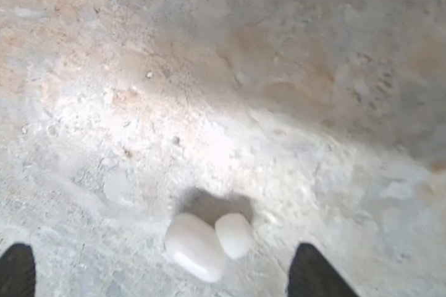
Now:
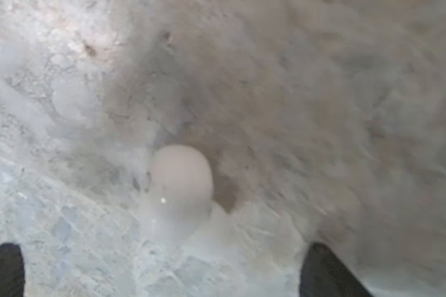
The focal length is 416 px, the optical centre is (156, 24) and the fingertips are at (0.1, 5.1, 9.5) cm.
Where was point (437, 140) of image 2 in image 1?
[357, 193]
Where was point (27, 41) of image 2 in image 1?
[85, 151]
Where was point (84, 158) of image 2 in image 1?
[128, 231]
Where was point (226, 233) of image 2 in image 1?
[233, 277]
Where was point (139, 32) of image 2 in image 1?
[160, 139]
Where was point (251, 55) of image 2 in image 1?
[232, 148]
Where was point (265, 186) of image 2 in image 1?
[255, 238]
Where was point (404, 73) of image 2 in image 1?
[327, 151]
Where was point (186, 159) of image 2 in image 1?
[198, 224]
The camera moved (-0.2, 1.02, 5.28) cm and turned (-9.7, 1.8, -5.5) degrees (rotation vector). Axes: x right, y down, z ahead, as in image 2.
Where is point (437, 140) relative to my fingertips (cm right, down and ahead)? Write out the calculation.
Match in image 1: (357, 193)
Lens distortion: small
Without the rotation = (357, 193) rotated by (9.7, -1.8, 5.5) degrees = (318, 130)
Shift in x = 318 - 437 = -119 px
Pixels from centre = 318 - 156 = 162 px
Depth = (focal length * move right - pixels from centre * move ahead) / shift = (416 * (-0.2) - 162 * 5.28) / (-119) = (-83.2 - 855.36) / (-119) = -938.56 / (-119) = 7.9 cm
Right of the camera ≈ 5.3 cm
Down from the camera ≈ 2.0 cm
Offset = (right, down, depth) - fingertips = (5.3, 2.0, 7.9) - (0.1, 5.1, 9.5) = (5.2, -3.1, -1.6) cm
Between the fingers? no
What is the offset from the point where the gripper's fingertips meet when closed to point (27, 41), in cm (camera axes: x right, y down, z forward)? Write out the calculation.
Match in image 1: (85, 151)
Lens distortion: small
Without the rotation = (85, 151) rotated by (9.7, -1.8, 5.5) degrees = (66, 70)
Shift in x = 66 - 27 = 39 px
Pixels from centre = 66 - 156 = -90 px
Depth = (focal length * move right - pixels from centre * move ahead) / shift = (416 * (-0.2) - (-90) * 5.28) / 39 = (-83.2 - (-475.2)) / 39 = 392 / 39 = 10.1 cm
Right of the camera = (x - centre x) * depth / focal length = (27 - 156) * 10.1 / 416 = -3.1 cm
Down from the camera = (y - centre y) * depth / focal length = (41 - 24) * 10.1 / 416 = 0.4 cm
Offset = (right, down, depth) - fingertips = (-3.1, 0.4, 10.1) - (0.1, 5.1, 9.5) = (-3.2, -4.7, 0.6) cm
Between the fingers? no
